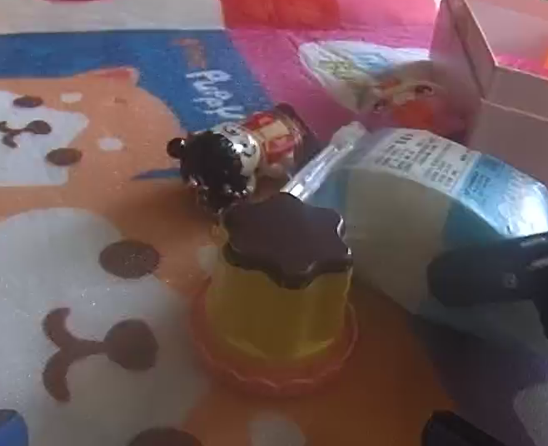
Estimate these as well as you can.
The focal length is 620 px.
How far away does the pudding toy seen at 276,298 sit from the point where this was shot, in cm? It's about 17.4 centimetres away.
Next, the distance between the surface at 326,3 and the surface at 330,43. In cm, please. 6.2 centimetres or so.
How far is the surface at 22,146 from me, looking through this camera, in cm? Maybe 28.3 centimetres.
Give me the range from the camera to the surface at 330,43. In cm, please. 44.5 centimetres from the camera.
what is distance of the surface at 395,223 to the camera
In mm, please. Approximately 205 millimetres.
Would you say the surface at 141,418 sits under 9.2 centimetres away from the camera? No
